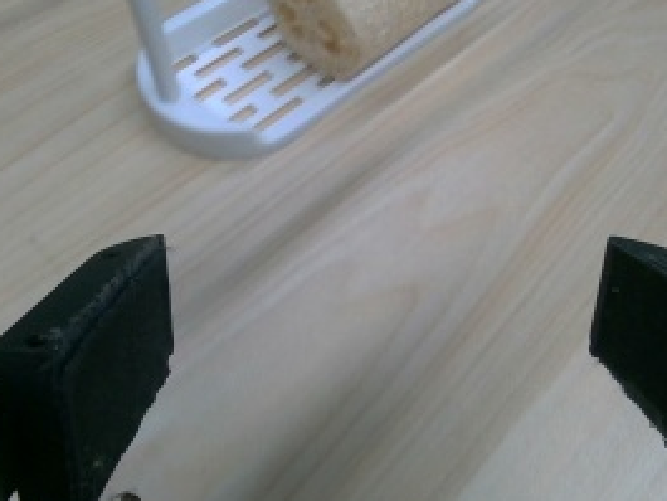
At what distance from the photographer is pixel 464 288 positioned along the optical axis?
17.7 centimetres

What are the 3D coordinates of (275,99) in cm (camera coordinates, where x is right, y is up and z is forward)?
(-2.2, 5.7, 20.6)

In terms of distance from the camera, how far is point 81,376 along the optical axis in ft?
0.227

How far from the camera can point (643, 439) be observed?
0.158 meters

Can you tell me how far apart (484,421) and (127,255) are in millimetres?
115

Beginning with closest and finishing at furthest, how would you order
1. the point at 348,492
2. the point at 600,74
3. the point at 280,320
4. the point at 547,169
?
1. the point at 348,492
2. the point at 280,320
3. the point at 547,169
4. the point at 600,74

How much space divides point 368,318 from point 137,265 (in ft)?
0.315

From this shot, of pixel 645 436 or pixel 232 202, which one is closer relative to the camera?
pixel 645 436

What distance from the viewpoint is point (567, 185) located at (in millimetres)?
196

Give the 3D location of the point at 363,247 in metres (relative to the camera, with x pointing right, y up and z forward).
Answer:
(0.010, 0.001, 0.182)

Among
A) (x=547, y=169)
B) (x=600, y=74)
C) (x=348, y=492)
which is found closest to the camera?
(x=348, y=492)

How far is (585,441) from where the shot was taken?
0.157m

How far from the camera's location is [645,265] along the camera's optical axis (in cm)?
8.5

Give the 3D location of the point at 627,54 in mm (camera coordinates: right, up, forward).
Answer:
(126, 84, 228)

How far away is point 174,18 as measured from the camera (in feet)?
0.668

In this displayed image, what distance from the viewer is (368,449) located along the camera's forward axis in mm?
154

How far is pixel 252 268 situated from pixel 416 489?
8.1 centimetres

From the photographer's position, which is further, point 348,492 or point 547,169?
point 547,169

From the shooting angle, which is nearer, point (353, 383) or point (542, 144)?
point (353, 383)

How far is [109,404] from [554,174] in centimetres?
17.3

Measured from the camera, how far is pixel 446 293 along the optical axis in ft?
0.577

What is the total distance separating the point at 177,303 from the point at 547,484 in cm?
11.9
